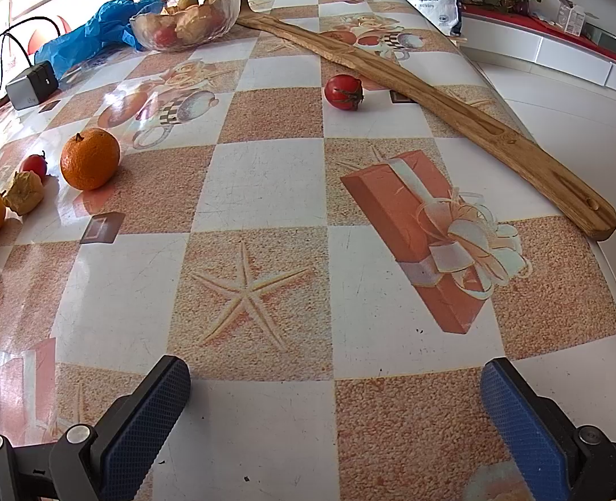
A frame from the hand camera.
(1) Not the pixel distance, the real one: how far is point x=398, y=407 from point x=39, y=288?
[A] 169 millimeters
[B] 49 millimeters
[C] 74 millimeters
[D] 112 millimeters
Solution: [A] 169 millimeters
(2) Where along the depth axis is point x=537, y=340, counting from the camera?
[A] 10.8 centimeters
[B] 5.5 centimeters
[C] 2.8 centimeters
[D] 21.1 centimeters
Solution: [A] 10.8 centimeters
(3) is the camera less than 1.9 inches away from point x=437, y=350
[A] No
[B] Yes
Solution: [A] No
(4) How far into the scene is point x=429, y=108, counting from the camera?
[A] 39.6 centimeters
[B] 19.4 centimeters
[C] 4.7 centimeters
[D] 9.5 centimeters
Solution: [B] 19.4 centimeters
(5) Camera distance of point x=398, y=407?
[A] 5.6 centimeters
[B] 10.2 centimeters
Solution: [B] 10.2 centimeters
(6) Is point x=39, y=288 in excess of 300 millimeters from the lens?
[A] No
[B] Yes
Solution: [A] No
